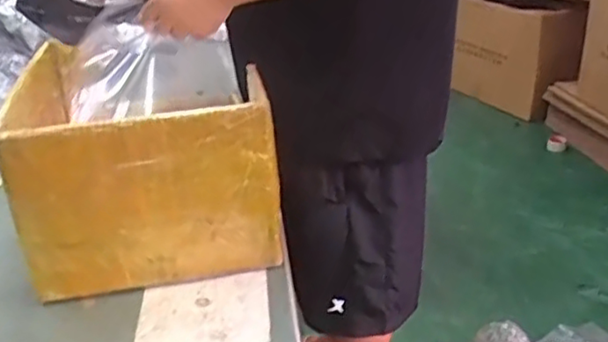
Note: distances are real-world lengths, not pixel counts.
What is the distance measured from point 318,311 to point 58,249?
561mm

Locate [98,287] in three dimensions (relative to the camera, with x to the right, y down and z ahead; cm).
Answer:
(-24.6, 14.0, 80.1)

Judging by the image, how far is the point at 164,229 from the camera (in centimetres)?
78.2

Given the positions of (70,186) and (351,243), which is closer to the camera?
(70,186)

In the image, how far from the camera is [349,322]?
1.211 meters

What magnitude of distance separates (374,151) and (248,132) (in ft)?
1.132

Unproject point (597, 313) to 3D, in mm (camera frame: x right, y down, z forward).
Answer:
(903, 439, 1941)

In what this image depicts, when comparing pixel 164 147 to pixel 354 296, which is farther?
pixel 354 296

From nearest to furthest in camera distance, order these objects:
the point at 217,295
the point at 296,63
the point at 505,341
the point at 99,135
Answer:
the point at 99,135, the point at 217,295, the point at 296,63, the point at 505,341

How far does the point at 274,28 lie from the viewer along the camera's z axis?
2.997ft

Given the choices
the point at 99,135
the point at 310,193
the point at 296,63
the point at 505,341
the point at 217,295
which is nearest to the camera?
the point at 99,135

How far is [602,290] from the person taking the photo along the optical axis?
205.2 centimetres

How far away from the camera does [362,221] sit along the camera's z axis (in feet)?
3.671

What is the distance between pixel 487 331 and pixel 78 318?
123.5cm

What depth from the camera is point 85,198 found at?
0.746m

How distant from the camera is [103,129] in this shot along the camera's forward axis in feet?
2.335

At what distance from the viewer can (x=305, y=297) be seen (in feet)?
3.909

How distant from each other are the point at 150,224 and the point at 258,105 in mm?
189

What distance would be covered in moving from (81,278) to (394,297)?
23.72 inches

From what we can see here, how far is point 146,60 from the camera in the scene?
98.1 centimetres

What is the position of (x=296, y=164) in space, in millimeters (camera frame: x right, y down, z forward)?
(-11, -10, 1061)

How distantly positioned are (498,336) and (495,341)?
16 millimetres
